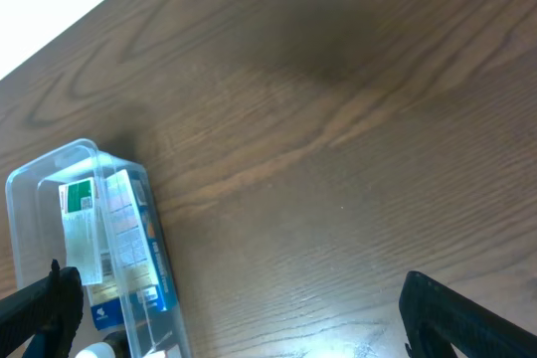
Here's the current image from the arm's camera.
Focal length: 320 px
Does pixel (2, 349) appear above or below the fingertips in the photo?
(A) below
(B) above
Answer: A
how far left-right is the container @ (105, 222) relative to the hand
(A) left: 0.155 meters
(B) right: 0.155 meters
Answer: A
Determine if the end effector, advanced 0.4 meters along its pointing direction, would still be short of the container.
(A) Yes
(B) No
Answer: B
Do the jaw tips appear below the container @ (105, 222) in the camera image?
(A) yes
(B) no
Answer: A
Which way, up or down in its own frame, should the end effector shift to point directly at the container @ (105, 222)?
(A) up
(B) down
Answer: B
